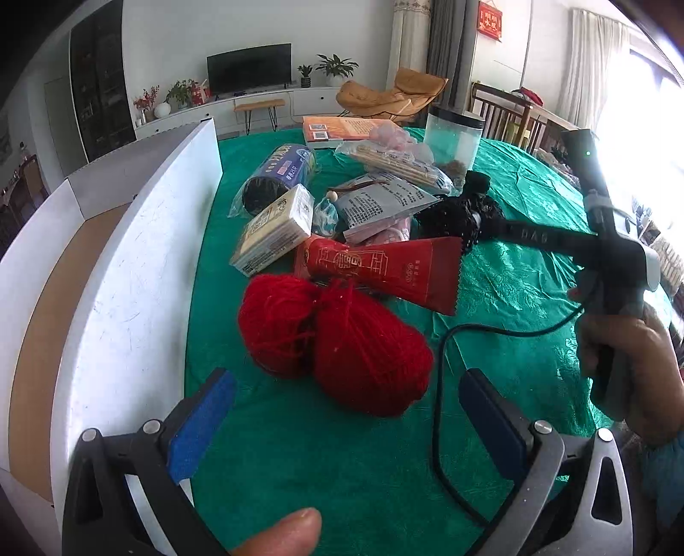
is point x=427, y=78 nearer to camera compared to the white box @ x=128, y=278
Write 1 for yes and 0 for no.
0

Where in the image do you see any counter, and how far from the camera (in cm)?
x=512, y=342, 18.4 cm

